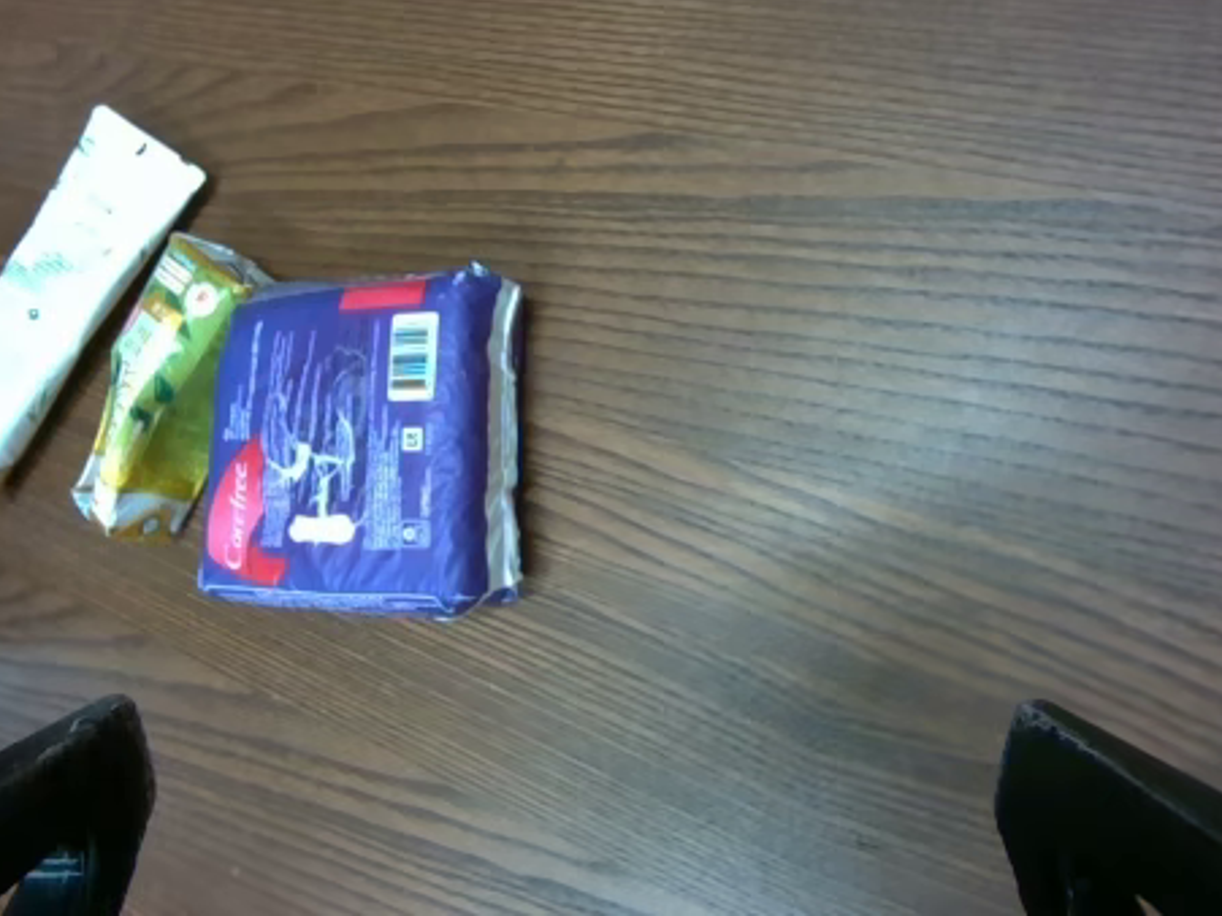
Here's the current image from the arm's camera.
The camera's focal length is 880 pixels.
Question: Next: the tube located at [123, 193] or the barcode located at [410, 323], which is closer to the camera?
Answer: the barcode

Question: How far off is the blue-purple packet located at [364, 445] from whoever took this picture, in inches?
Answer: 12.7in

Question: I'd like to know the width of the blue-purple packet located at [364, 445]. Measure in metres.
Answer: 0.123m

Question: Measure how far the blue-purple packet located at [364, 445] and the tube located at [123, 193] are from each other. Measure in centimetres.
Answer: 21.4cm

